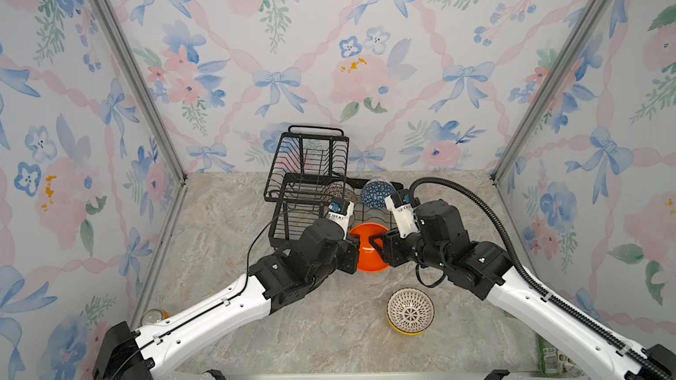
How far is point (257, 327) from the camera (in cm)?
87.6
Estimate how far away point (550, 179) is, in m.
1.004
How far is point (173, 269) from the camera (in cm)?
98.6
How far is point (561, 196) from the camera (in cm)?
95.2
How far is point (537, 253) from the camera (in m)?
1.057
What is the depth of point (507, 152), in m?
1.175
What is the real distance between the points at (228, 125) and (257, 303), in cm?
77.6
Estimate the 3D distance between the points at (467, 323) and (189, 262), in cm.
81.0
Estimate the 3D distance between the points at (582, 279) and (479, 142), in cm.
52.8
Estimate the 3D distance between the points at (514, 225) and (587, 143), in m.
0.379
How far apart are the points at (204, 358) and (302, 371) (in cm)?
24.7
